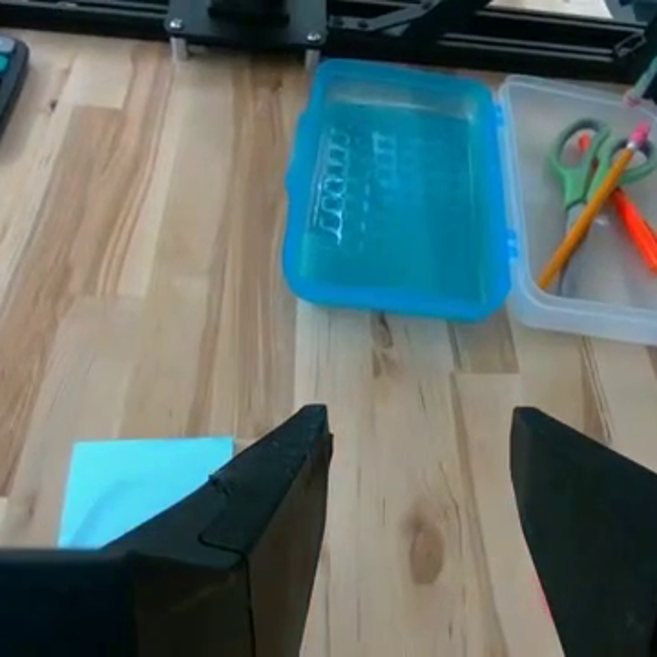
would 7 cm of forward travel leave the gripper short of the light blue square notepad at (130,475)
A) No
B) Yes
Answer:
B) Yes
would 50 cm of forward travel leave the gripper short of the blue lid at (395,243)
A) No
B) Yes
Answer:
A) No
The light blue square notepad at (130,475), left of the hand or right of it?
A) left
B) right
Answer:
A) left
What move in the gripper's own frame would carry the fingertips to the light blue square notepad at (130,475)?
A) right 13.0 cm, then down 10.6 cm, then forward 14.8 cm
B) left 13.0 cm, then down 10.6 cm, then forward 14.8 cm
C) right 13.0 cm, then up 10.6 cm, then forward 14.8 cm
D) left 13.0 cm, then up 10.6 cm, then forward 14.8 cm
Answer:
B) left 13.0 cm, then down 10.6 cm, then forward 14.8 cm
